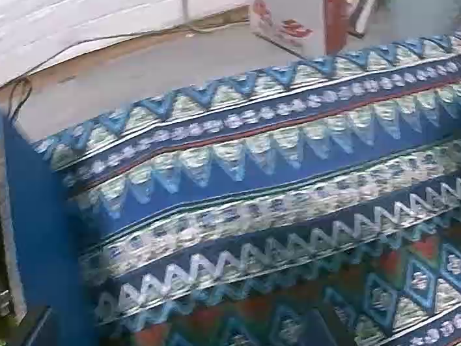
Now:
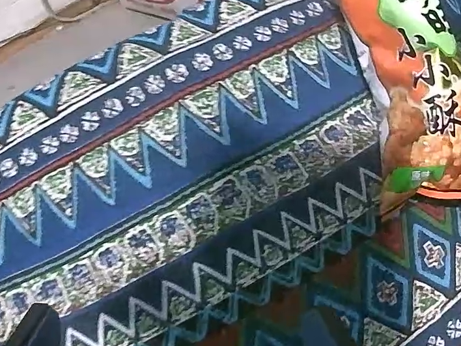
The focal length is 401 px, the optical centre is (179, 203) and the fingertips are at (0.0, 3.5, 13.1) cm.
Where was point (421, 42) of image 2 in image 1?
out of view
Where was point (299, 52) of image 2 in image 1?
[441, 93]
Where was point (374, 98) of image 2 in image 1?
out of view
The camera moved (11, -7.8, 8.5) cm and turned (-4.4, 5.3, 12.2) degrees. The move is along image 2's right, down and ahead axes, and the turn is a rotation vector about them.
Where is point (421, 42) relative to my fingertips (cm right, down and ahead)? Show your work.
Same point in image 1: out of view, so can't triangulate
Estimated depth ≈ 15.8 cm
Right of the camera ≈ 11.8 cm
Down from the camera ≈ -7.9 cm
From the fingertips = (right, down, depth) − fingertips = (11.8, -7.9, 15.8) − (0.0, 3.5, 13.1) = (11.8, -11.4, 2.7) cm
Would closing now pinch that exact spot? no
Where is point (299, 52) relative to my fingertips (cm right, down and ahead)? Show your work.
Same point in image 1: (441, 93)
Lens distortion: too large to triangulate
Estimated depth ≈ 22.7 cm
Right of the camera ≈ 7.4 cm
Down from the camera ≈ -9.3 cm
From the fingertips = (right, down, depth) − fingertips = (7.4, -9.3, 22.7) − (0.0, 3.5, 13.1) = (7.4, -12.8, 9.6) cm
Would closing now pinch that exact spot? no
